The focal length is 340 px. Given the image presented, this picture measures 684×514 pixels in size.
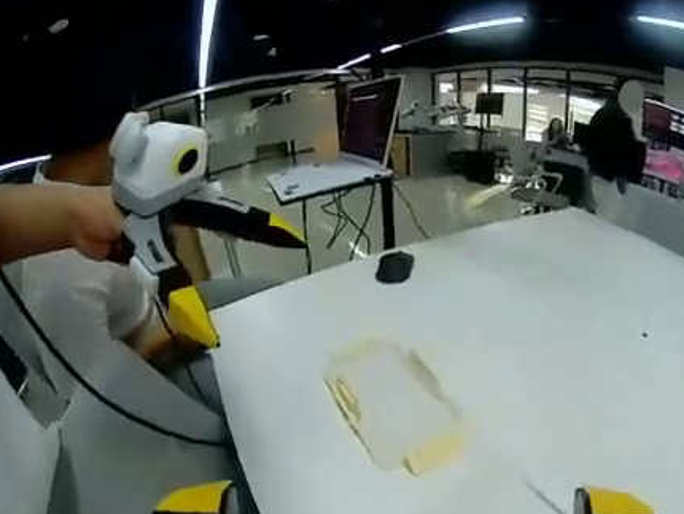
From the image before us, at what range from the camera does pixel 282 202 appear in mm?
719

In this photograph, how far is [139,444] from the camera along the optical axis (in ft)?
0.716

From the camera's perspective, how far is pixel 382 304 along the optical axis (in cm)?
53.3

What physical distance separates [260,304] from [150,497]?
0.409 meters

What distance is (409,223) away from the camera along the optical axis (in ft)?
10.396

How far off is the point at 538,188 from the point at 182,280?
10.266 ft

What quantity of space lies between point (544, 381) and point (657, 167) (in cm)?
297.2

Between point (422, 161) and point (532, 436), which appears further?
point (422, 161)

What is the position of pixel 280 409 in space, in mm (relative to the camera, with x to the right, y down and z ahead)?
(-76, 172, 356)

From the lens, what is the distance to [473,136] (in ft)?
15.989

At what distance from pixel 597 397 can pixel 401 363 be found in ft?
0.837

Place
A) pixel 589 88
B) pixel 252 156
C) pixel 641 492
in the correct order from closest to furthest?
pixel 641 492, pixel 589 88, pixel 252 156

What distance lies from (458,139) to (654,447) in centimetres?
550.4

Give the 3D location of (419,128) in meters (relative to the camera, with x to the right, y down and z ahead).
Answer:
(1.203, -2.236, 5.312)

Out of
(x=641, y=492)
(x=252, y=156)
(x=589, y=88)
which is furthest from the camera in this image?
(x=252, y=156)

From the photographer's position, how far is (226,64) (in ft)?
16.547

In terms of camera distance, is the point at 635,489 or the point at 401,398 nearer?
the point at 635,489

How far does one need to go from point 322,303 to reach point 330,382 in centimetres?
19.0

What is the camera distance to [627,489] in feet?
0.559

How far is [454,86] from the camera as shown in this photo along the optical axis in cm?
548.6

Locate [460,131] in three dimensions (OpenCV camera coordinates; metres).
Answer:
(1.819, -2.141, 5.001)

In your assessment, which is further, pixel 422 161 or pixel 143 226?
pixel 422 161

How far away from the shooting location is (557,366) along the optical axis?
1.133 feet
